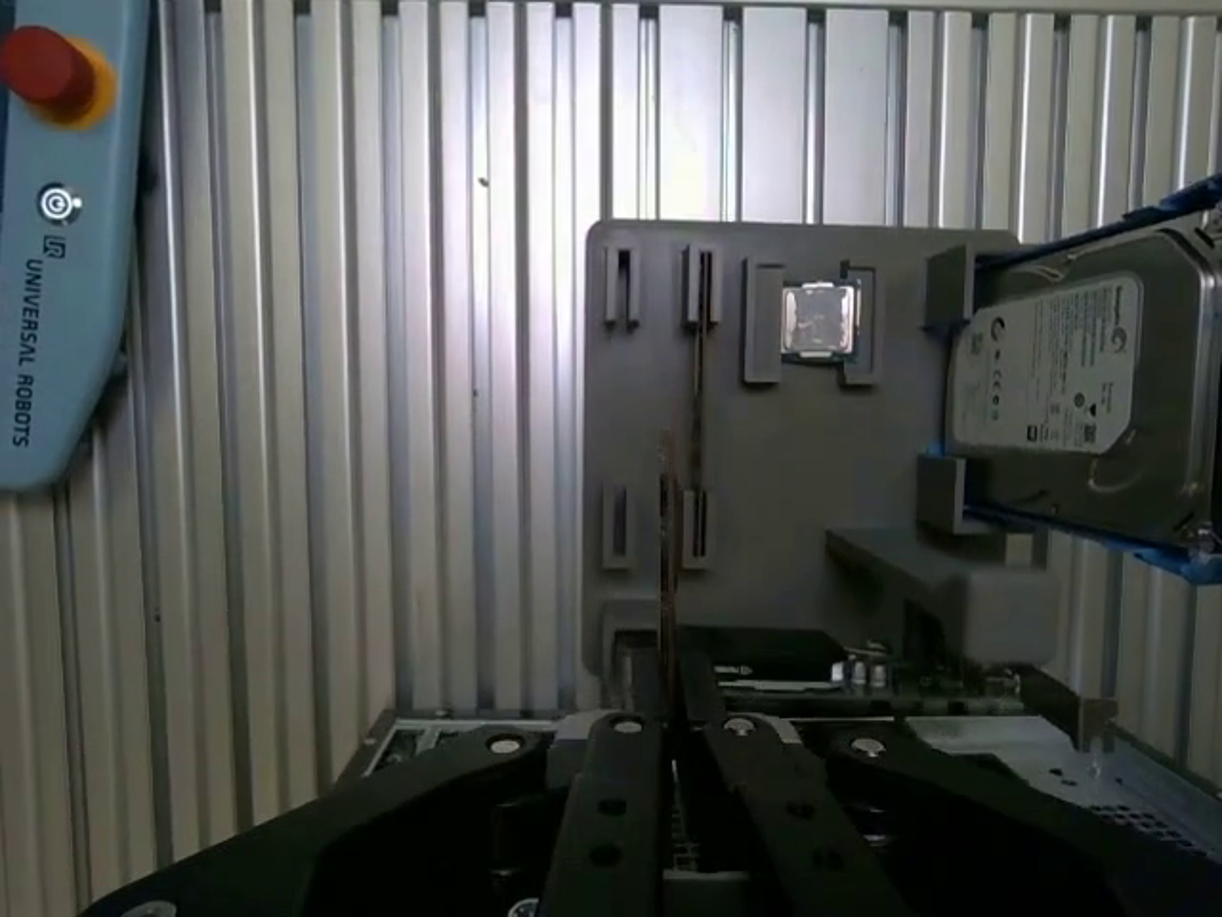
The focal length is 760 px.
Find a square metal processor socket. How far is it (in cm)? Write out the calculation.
Position in the image: (821, 310)
Edge pixels: (821, 281), (821, 360)
Span in pixels = 360 - 281 = 79 px
True span ≈ 3.5 cm
Distance = focal length * true span / span in pixels = 760 * 3.5 / 79 = 33.7 cm
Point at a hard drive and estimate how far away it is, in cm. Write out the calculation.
Position in the image: (1083, 358)
Edge pixels: (1083, 247), (1083, 528)
Span in pixels = 528 - 247 = 281 px
True span ≈ 9.7 cm
Distance = focal length * true span / span in pixels = 760 * 9.7 / 281 = 26.2 cm
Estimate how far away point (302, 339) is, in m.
0.347
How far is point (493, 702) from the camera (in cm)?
36.6
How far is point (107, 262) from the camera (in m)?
0.312
